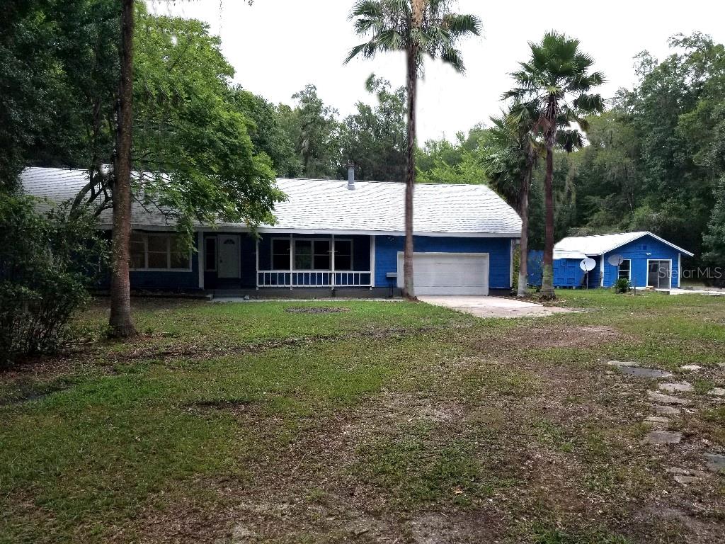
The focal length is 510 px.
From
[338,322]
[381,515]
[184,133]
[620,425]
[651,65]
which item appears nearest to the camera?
[381,515]

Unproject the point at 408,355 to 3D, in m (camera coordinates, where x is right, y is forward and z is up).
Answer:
(0.73, 8.23, -1.34)

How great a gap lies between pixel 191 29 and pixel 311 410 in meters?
12.9

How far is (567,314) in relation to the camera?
46.5ft

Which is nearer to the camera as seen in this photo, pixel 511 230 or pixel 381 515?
pixel 381 515

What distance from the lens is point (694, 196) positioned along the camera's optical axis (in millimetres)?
37406

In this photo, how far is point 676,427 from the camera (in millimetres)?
4883

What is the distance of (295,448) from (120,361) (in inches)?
173

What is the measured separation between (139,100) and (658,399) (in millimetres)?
12814

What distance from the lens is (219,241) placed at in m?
19.2

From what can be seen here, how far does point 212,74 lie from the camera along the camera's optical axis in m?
14.9

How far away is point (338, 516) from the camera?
327 cm

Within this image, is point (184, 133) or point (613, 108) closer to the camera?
point (184, 133)

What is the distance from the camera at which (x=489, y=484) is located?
12.0ft

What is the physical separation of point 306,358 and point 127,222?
164 inches

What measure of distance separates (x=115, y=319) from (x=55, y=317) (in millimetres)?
1626

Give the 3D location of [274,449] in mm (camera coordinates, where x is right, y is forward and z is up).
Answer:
(-736, 4297, -1480)

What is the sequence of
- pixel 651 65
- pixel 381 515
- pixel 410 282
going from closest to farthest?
1. pixel 381 515
2. pixel 410 282
3. pixel 651 65

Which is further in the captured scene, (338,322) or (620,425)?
(338,322)

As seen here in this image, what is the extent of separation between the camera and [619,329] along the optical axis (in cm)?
1109

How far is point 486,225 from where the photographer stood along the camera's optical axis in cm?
2023

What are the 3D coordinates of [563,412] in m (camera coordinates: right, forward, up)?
(2.09, 5.34, -1.46)

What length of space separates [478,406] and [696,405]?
2368 millimetres
